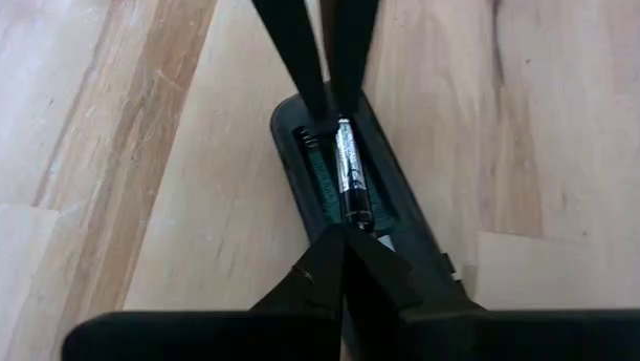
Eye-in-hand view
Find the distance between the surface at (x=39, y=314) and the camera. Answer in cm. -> Somewhere near 12.1 cm.
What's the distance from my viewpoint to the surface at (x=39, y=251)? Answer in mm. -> Maybe 128 mm.
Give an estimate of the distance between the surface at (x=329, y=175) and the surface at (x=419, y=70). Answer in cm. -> Around 5.6 cm.
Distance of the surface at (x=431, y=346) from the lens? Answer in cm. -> 4.7 cm or so.
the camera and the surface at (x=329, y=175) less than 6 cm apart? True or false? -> false
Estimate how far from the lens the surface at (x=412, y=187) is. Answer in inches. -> 4.7 in or so.
